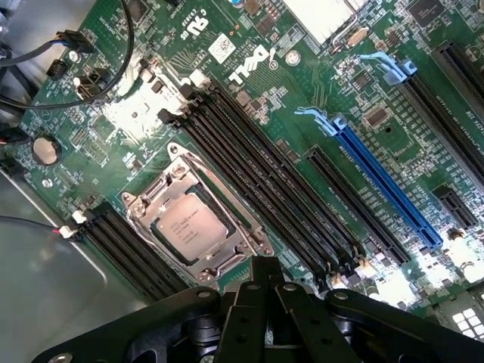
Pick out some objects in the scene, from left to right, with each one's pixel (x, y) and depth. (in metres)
- black cable: [31, 89]; 0.230 m
- black cable: [38, 52]; 0.164 m
- silver CPU processor: [188, 215]; 0.206 m
- green motherboard: [405, 76]; 0.144 m

